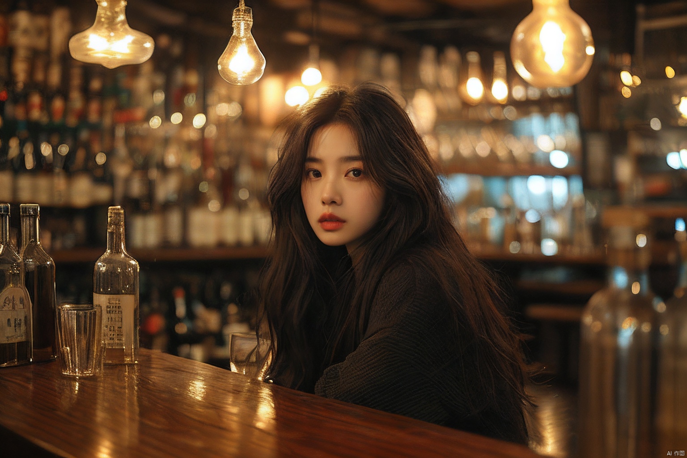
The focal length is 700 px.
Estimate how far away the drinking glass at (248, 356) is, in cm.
131.0
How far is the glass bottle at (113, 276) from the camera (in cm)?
127.1
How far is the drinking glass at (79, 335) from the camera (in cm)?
115.5
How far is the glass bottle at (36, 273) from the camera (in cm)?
133.0
